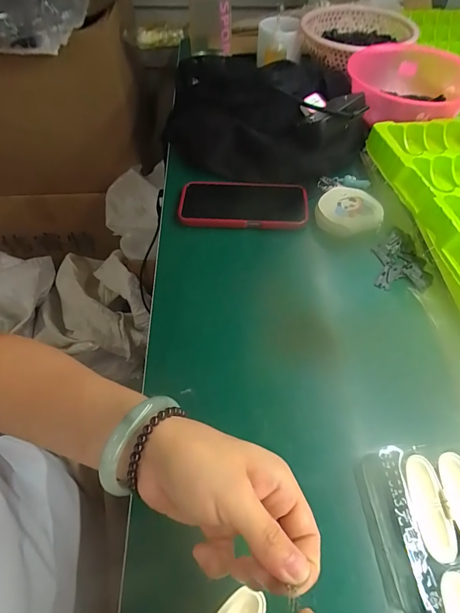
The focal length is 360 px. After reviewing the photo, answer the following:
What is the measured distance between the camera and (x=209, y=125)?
527mm

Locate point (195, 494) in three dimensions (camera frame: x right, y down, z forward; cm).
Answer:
(-1.8, 9.7, 18.8)

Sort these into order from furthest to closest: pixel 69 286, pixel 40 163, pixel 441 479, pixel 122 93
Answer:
pixel 40 163
pixel 69 286
pixel 122 93
pixel 441 479

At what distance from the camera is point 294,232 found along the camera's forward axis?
46.1 centimetres

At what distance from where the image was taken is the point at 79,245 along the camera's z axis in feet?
3.858

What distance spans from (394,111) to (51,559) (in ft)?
2.193

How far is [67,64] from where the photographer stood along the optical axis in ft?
2.469

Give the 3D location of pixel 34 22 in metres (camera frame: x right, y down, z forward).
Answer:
(-0.361, -0.525, 0.672)

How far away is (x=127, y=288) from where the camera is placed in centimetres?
89.3

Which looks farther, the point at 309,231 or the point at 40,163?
the point at 40,163

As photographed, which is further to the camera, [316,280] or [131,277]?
[131,277]

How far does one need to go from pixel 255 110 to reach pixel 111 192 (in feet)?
1.814

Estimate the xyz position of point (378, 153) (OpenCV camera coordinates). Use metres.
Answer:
(0.198, -0.204, 0.486)

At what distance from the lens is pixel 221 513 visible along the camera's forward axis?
187 mm

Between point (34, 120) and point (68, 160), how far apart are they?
133mm

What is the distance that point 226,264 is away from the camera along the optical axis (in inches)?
17.84

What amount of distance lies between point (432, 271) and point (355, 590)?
1.069 feet

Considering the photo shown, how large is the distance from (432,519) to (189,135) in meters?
0.554

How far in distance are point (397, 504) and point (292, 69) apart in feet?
1.726

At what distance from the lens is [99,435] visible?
0.800 ft

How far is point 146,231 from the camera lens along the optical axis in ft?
2.765

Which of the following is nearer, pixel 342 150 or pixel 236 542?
pixel 236 542

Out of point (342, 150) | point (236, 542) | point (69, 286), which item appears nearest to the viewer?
point (236, 542)
